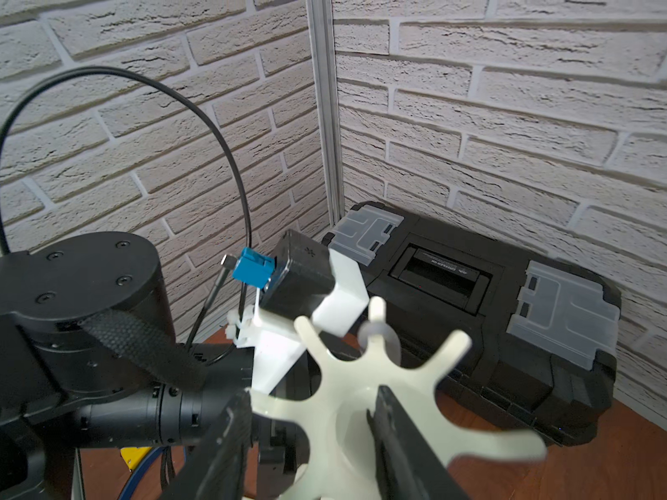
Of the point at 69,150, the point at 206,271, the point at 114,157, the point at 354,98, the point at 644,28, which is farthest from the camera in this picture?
the point at 206,271

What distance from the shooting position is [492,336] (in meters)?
0.358

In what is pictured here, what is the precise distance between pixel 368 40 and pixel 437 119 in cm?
17.8

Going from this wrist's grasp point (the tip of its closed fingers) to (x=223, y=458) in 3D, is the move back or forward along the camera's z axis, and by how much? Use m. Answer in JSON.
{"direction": "back", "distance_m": 0.029}

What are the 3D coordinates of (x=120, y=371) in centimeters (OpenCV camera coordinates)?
(-10.7, 5.6, 13.4)

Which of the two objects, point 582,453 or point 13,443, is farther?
point 582,453

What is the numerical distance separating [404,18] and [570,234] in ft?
1.218

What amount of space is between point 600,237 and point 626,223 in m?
0.028

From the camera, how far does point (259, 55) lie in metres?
0.493

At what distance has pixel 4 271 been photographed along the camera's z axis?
0.383 ft

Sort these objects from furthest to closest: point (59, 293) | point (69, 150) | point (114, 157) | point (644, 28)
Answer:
1. point (114, 157)
2. point (69, 150)
3. point (644, 28)
4. point (59, 293)

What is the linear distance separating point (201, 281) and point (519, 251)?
1.994ft

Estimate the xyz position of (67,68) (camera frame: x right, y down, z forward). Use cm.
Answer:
(-34.0, -21.6, 33.0)

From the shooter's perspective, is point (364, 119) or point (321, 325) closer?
point (321, 325)

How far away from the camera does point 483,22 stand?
36.1 cm

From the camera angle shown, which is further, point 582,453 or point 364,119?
point 364,119

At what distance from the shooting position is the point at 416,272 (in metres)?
0.437

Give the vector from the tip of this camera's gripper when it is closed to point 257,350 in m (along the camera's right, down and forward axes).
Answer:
(-0.035, 0.002, 0.056)

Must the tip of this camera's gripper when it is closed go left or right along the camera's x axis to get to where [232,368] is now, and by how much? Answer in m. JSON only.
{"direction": "left", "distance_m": 0.056}

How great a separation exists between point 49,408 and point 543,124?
51.6 cm

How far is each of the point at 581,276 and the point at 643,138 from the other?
0.173 m

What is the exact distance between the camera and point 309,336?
0.136m

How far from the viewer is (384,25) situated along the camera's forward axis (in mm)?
455

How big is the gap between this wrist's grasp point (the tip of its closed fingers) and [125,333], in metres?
0.085

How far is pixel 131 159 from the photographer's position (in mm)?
422

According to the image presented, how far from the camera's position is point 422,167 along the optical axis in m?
0.537

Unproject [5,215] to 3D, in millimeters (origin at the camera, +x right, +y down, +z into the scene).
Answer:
(-446, -43, 348)
